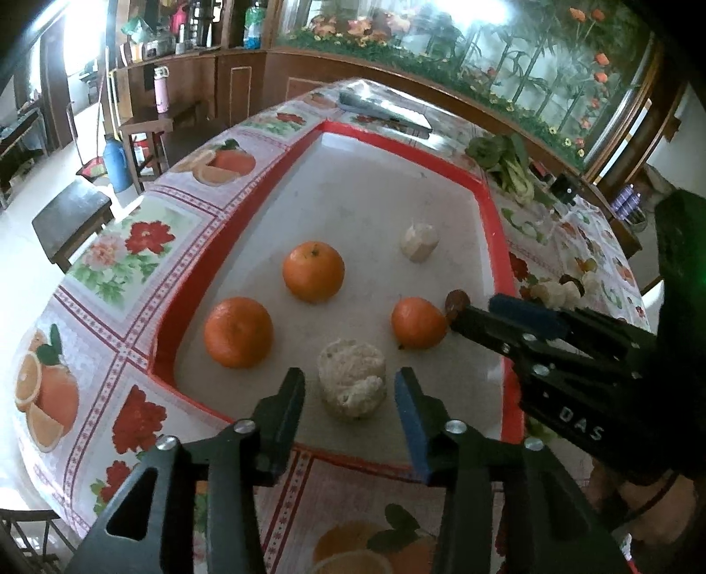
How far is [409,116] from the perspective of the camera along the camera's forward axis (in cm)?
38.0

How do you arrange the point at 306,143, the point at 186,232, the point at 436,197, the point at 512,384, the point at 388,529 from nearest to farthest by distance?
1. the point at 388,529
2. the point at 512,384
3. the point at 186,232
4. the point at 306,143
5. the point at 436,197

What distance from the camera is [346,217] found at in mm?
210

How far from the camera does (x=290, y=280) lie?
0.146 meters

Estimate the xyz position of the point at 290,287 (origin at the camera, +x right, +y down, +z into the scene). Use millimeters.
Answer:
(-33, -9, 149)

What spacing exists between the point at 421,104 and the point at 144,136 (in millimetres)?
1470

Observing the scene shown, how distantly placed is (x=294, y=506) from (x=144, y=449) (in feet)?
0.271

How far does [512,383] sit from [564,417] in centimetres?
8.4

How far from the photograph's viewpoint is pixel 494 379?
0.164 meters

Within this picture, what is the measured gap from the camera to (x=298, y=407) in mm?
95

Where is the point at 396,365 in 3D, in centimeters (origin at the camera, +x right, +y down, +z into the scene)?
(2.8, 3.6, 15.5)

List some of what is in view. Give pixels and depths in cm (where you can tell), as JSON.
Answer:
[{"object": "red-rimmed white tray", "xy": [499, 230], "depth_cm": 21.5}, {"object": "brown date", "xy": [457, 303]}]

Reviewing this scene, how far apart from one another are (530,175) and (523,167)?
0.486 feet

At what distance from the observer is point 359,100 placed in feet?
1.206

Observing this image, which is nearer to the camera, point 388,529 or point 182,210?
point 388,529

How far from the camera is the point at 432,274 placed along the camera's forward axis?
0.201 m

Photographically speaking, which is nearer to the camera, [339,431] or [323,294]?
[339,431]

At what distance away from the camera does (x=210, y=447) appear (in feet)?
0.216
